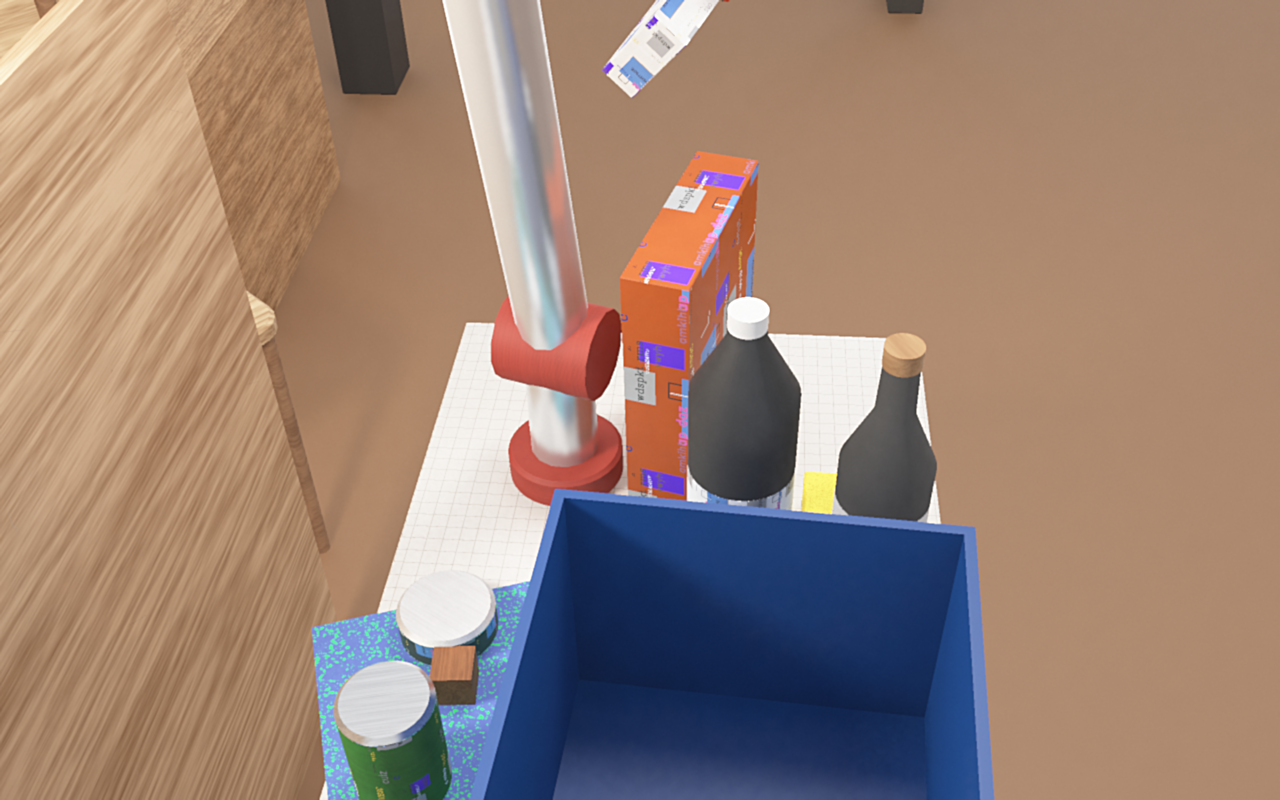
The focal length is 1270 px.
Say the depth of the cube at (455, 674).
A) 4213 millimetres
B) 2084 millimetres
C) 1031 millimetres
C)
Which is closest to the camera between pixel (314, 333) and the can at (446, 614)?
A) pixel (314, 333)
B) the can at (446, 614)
B)
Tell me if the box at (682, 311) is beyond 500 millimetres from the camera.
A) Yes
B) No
A)
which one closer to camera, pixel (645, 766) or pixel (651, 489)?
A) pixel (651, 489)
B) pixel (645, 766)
B)
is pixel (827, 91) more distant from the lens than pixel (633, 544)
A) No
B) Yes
B)
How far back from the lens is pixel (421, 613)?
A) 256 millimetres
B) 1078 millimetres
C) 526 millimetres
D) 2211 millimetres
B)
